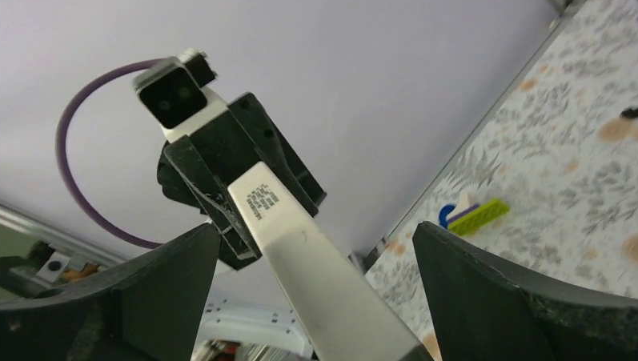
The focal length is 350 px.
- distance from camera to the spot at (266, 330)?
[A] 86.2 cm [B] 32.3 cm [C] 19.8 cm [D] 52.8 cm
- D
- the depth at the spot at (511, 120)?
[A] 65.3 cm [B] 130.7 cm
- A
- Is it the case that the spot at (311, 58) lies farther from the camera than the spot at (619, 161)?
[A] No [B] Yes
- B
- How far off is the spot at (270, 52) from whoever took this picture?
[A] 148.3 cm [B] 69.6 cm
- B
- The spot at (519, 315) is how far from the camera?
[A] 10.0 cm [B] 14.2 cm [C] 5.0 cm [D] 7.0 cm
- D
- Checking: how far is the spot at (126, 24) from my camera right now?
[A] 64.6 cm [B] 124.6 cm [C] 33.4 cm [D] 17.3 cm
- A
